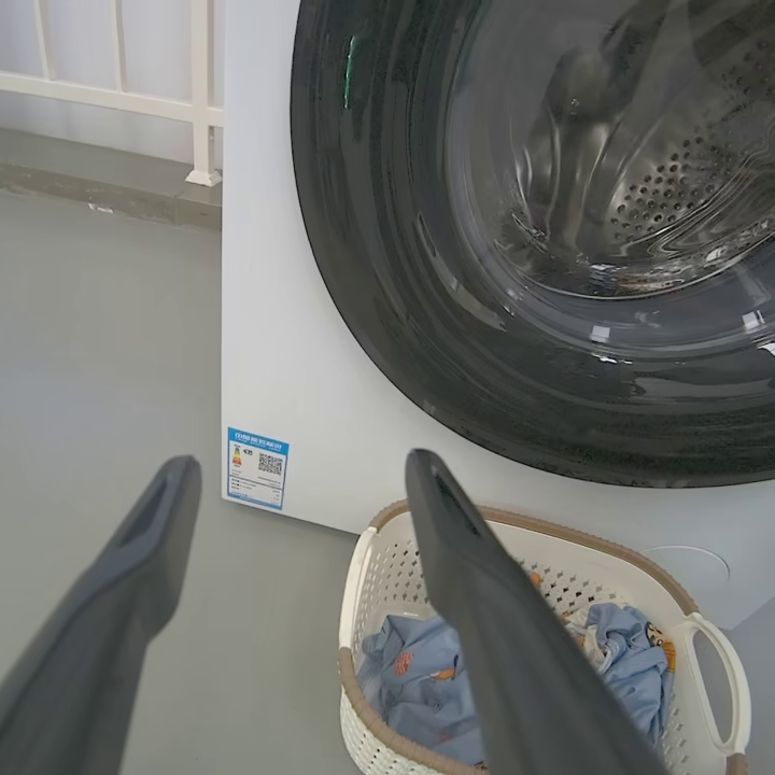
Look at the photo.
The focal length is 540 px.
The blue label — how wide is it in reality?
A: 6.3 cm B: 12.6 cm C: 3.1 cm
A
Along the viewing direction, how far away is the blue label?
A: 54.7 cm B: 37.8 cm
A
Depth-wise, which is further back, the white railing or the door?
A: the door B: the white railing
B
